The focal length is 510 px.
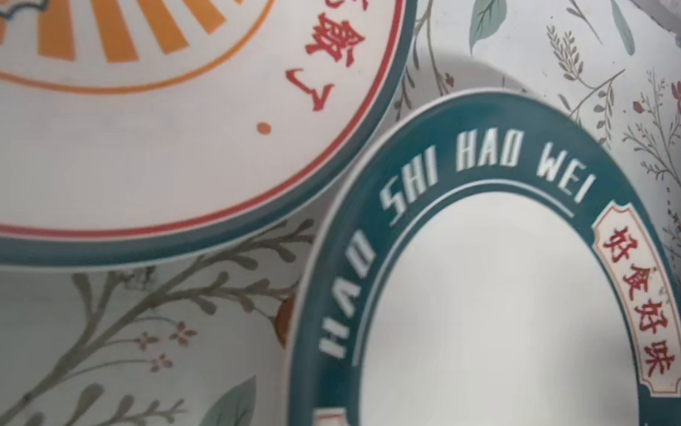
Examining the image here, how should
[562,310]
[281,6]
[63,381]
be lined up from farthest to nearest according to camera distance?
1. [562,310]
2. [281,6]
3. [63,381]

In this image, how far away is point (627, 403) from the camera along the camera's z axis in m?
0.184

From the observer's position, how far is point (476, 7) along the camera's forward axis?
0.197 metres

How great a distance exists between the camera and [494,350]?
158mm

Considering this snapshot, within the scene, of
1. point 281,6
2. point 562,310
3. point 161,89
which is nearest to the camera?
point 161,89

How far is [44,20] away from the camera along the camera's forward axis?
0.115 metres

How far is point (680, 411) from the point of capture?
187 mm

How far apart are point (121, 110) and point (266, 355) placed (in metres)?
0.061

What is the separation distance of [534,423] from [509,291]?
0.142ft

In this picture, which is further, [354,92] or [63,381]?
[354,92]

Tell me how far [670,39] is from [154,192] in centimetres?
28.9

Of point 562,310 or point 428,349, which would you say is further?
point 562,310

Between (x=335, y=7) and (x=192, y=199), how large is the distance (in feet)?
0.228

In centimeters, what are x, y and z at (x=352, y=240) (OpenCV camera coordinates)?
(0.3, 0.7, 12.6)

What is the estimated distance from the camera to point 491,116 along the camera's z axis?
161 mm

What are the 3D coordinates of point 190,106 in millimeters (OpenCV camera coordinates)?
(-34, -22, 125)

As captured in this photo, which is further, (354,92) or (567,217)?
(567,217)

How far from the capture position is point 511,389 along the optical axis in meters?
0.158

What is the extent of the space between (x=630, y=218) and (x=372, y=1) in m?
0.126

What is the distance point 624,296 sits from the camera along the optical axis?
0.193m

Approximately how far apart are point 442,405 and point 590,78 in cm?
16.1

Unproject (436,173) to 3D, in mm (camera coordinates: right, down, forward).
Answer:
(28, -10, 151)

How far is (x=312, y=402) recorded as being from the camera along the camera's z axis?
10.9 centimetres
